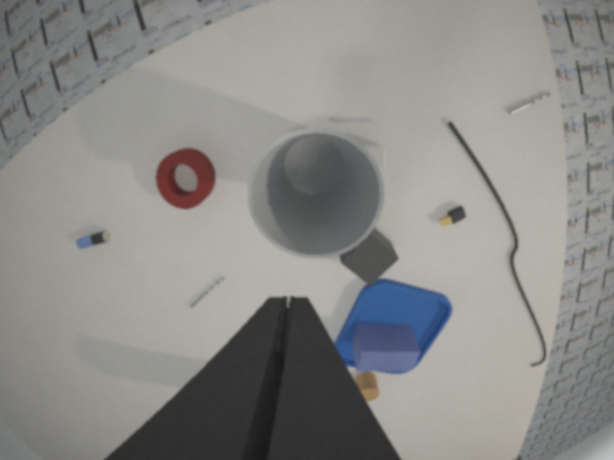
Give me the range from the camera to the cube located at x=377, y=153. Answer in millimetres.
That's 280 millimetres.
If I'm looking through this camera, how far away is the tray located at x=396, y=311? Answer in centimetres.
Maybe 36.9 centimetres.
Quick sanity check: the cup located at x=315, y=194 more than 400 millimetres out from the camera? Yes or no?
no
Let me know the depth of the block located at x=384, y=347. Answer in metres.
Approximately 0.337 metres.
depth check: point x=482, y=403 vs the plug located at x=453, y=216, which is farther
Point x=482, y=403 lies farther out.
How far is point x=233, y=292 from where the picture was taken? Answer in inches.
Looks like 14.3 inches.
